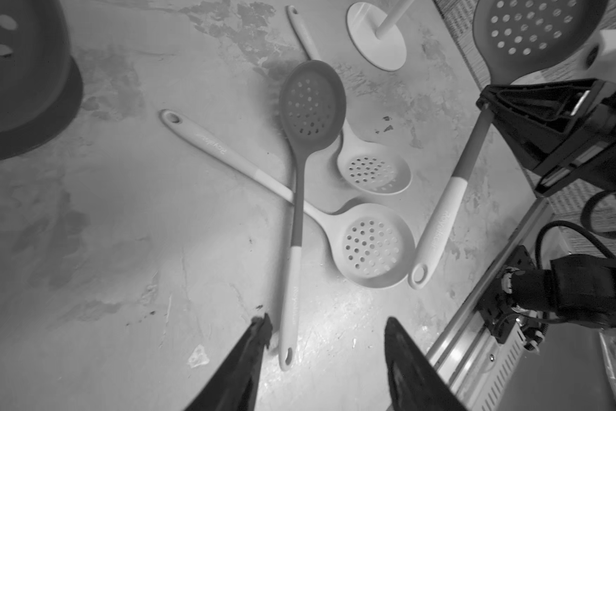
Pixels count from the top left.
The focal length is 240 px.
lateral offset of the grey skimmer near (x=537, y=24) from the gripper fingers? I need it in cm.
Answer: Right: 20.0 centimetres.
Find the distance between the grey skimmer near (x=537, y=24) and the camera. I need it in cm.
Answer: 22.3 centimetres.
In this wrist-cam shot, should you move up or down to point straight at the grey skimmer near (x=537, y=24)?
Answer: Up.
